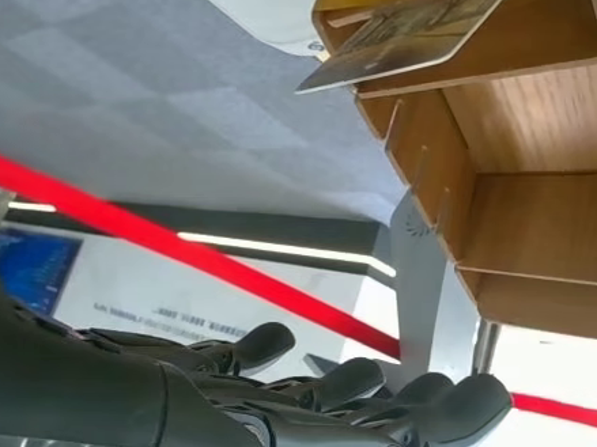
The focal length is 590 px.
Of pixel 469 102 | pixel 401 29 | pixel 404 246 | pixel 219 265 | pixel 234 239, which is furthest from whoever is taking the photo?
pixel 234 239

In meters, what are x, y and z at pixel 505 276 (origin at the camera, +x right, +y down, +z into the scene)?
(0.103, 0.026, 0.282)

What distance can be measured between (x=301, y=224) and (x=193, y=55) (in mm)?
1592

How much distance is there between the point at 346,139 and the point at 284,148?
387 millimetres

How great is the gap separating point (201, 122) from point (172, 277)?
1.694 metres

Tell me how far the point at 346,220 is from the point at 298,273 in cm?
42.4

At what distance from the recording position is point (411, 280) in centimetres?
137.5

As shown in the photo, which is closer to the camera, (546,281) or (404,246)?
(546,281)

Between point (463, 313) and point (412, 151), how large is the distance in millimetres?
1216

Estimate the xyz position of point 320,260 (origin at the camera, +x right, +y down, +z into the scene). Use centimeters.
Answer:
(13.5, 21.6, 342.1)

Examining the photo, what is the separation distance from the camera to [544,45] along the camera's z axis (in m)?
0.176

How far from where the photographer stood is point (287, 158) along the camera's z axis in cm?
281.6

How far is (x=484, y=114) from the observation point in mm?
261

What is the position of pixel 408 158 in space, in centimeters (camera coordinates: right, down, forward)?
(4.8, -2.8, 25.2)

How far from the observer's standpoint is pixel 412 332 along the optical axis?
1315 millimetres

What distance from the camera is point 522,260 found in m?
0.254

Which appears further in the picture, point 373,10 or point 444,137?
point 444,137

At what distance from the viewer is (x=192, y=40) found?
2112mm

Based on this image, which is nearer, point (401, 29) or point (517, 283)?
point (401, 29)

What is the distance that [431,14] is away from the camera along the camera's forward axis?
0.566 ft

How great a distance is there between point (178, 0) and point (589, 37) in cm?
193.3

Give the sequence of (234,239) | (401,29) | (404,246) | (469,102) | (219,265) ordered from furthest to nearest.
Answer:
(234,239)
(404,246)
(219,265)
(469,102)
(401,29)

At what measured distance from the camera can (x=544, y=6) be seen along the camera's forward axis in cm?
18.4
